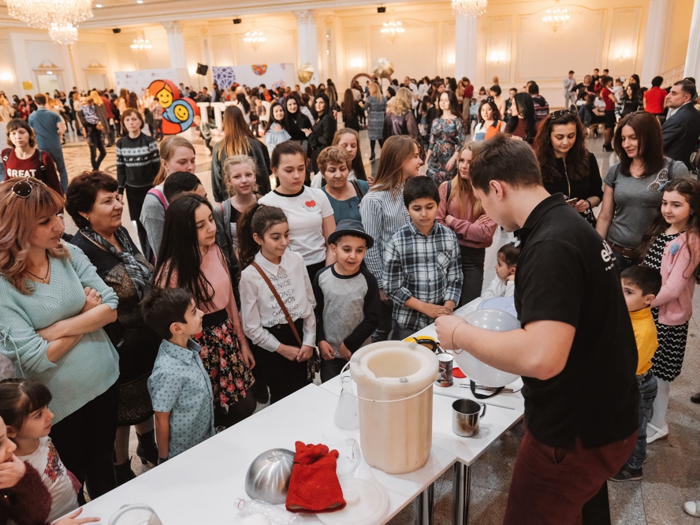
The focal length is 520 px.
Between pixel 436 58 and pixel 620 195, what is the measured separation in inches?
730

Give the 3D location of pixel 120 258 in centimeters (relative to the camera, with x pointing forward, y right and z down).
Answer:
(230, -103, -2)

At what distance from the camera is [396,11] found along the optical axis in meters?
19.8

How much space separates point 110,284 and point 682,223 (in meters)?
2.90

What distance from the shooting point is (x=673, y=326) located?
274 cm

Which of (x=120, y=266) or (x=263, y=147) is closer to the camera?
(x=120, y=266)

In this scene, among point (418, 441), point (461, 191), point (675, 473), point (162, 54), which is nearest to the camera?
point (418, 441)

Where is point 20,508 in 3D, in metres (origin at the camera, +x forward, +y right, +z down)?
(1.41, -0.91, 0.68)

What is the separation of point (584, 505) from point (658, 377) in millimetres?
1186

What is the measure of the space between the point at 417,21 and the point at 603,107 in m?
10.3

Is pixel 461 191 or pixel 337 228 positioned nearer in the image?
pixel 337 228

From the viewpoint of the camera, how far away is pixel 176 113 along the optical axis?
5409 millimetres

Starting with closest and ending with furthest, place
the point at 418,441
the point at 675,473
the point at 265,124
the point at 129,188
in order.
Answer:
1. the point at 418,441
2. the point at 675,473
3. the point at 129,188
4. the point at 265,124

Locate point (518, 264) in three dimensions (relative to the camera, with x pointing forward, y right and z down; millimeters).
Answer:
(1445, 471, 5)

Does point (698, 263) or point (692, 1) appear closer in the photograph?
point (698, 263)

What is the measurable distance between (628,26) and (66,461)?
2007 cm

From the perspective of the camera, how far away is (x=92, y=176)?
2340mm

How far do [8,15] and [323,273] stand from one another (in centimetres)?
2242

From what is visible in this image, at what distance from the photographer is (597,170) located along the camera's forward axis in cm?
341

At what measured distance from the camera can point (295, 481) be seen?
1.50m

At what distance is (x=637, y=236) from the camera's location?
125 inches

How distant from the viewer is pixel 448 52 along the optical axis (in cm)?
1983

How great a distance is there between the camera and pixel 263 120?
10.6m
